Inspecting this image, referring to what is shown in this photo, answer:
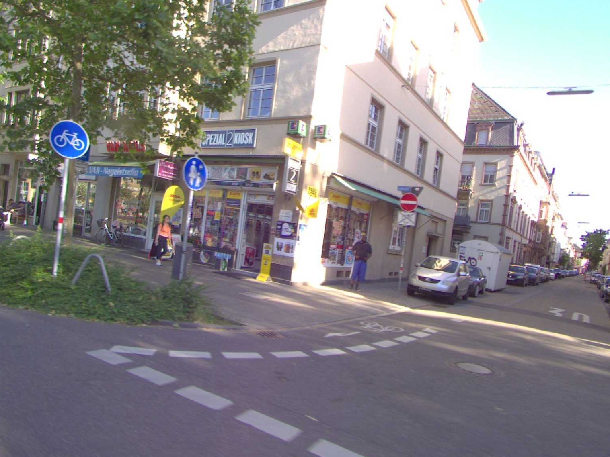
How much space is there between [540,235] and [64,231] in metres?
68.5

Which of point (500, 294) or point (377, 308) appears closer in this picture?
point (377, 308)

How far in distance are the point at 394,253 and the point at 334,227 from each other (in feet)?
17.9

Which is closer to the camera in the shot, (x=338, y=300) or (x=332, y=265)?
(x=338, y=300)

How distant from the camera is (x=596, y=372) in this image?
21.2ft

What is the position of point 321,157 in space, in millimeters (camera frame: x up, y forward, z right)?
(2159, 12598, 497)

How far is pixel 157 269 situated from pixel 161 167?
3950 mm

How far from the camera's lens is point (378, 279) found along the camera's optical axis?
1696cm

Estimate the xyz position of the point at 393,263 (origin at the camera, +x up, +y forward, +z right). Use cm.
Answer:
(-159, 1858, 412)

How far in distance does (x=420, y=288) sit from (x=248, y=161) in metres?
7.09

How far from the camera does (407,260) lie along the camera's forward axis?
19.9 meters

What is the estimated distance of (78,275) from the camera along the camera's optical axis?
6477mm

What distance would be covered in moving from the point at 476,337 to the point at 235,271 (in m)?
7.71

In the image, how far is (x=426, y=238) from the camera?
2186 centimetres

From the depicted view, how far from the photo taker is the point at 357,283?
13.3 metres

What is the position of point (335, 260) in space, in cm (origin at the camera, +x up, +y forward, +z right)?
(-111, 1427, 109)

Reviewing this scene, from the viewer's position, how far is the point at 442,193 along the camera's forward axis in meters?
22.9

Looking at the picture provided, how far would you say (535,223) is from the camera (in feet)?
194

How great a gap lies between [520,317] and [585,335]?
6.45 ft

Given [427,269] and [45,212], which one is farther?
[45,212]

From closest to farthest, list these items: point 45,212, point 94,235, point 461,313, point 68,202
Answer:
point 68,202, point 461,313, point 94,235, point 45,212

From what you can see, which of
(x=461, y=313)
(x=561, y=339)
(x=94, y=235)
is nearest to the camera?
(x=561, y=339)

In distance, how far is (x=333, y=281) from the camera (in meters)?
13.8
